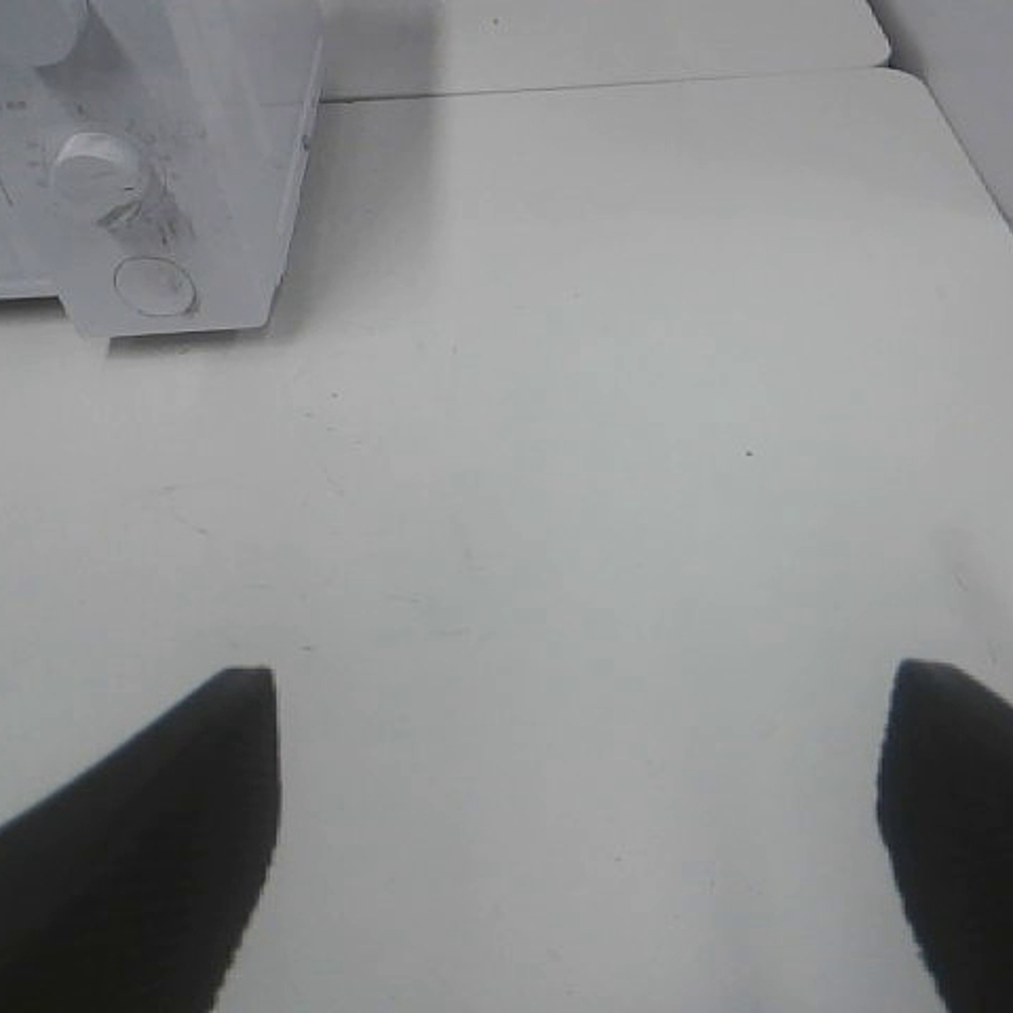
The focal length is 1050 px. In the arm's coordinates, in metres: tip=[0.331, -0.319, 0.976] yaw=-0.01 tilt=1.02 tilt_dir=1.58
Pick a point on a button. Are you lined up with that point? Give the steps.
Button: at (155, 285)
Going straight down, the gripper lands: below the image
Error right in the image ≈ -0.196 m
Error up in the image ≈ 0.324 m
Image right, in the arm's axes = (cos(yaw), sin(yaw)) = (cos(-0.01), sin(-0.01)) = (1.000, -0.010)
Image up, in the arm's axes = (-sin(yaw), cos(yaw)) = (0.010, 1.000)
Move = error right × image right + error up × image up = -0.196 × (1.000, -0.010) + 0.324 × (0.010, 1.000) = (-0.193, 0.326) m
Goal = tip + move = (0.331, -0.319) + (-0.193, 0.326) = (0.138, 0.007) m
Distance to move = √((-0.193)² + 0.326²) = 0.379 m
Lined up (within 0.02 m)? 0.379 ≥ 0.02, so no
